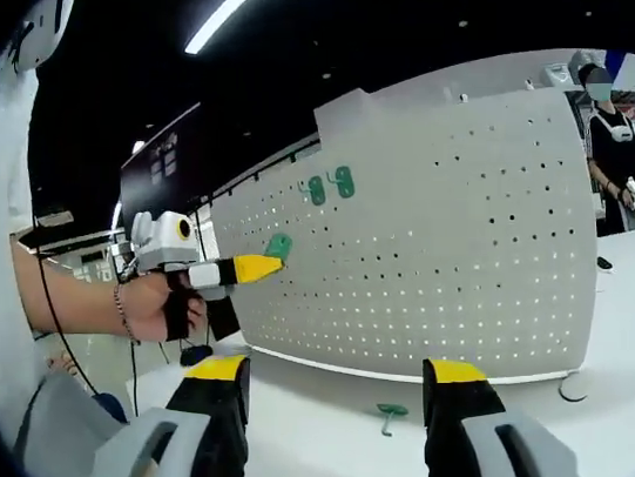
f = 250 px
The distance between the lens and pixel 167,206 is 77.8 cm.
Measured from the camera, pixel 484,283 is 24.7 cm away.
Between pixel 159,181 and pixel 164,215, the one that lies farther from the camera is pixel 159,181.
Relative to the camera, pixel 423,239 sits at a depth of 28.9 cm.
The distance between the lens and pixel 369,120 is 265.9 cm.
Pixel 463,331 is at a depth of 26.9 cm.
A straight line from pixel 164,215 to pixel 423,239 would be 32.0 cm long.
